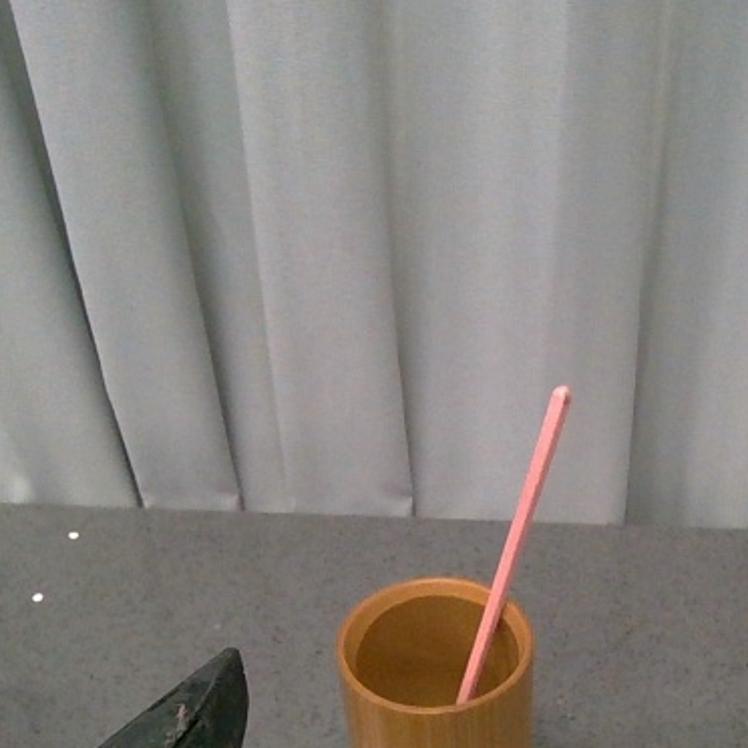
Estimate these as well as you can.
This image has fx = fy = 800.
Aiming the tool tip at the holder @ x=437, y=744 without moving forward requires 1.2 inches to the left and 6.6 inches down.
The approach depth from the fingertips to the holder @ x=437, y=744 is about 5.5 inches.
